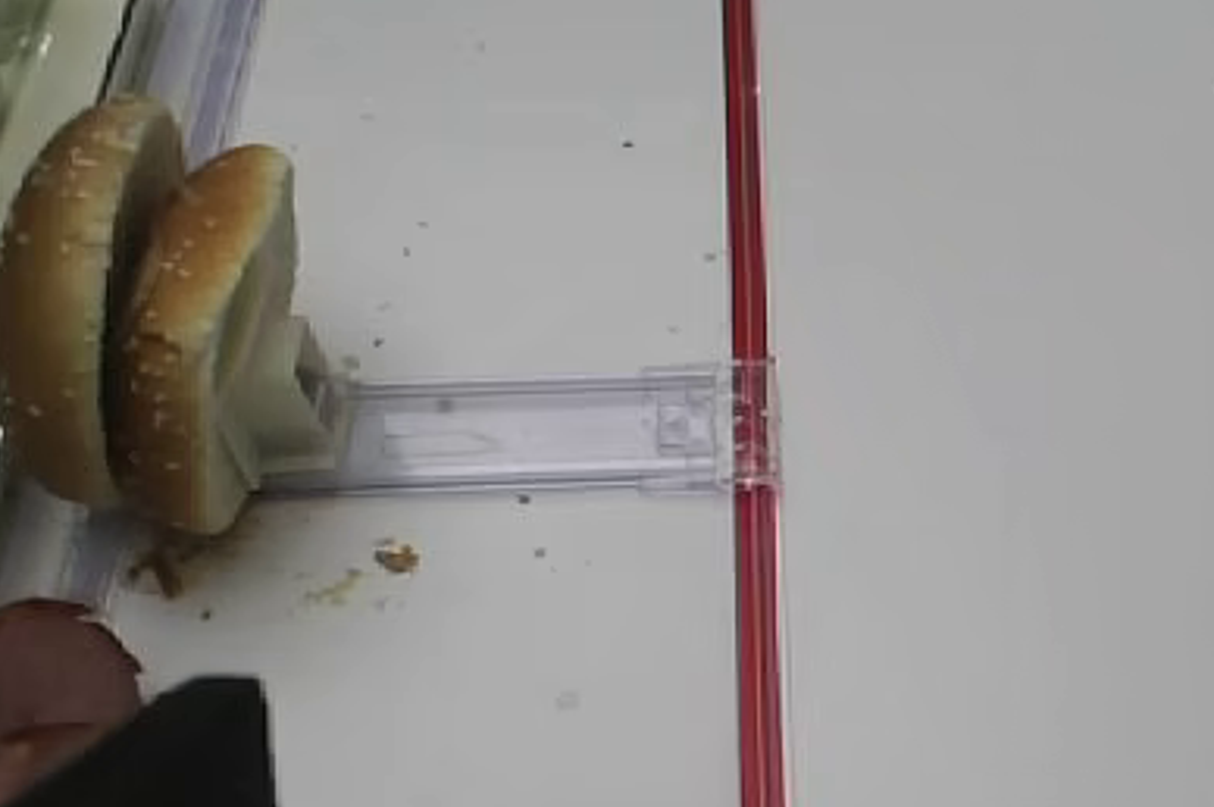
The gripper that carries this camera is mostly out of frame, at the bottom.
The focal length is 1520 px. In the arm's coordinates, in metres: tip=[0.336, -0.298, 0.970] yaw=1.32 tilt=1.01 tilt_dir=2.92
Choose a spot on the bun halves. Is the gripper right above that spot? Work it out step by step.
Bun halves: pixel (148, 326)
Where the gripper would land: below the image
Gap right in the image ≈ -0.122 m
Gap up in the image ≈ 0.130 m
Image right, in the arm's axes = (cos(yaw), sin(yaw)) = (cos(1.32), sin(1.32)) = (0.248, 0.969)
Image up, in the arm's axes = (-sin(yaw), cos(yaw)) = (-0.969, 0.248)
Move = gap right × image right + gap up × image up = -0.122 × (0.248, 0.969) + 0.130 × (-0.969, 0.248) = (-0.156, -0.086) m
Target = tip + move = (0.336, -0.298) + (-0.156, -0.086) = (0.180, -0.384) m
Length of the move = √((-0.156)² + (-0.086)²) = 0.178 m
Lined up (within 0.02 m)? 0.178 ≥ 0.02, so no
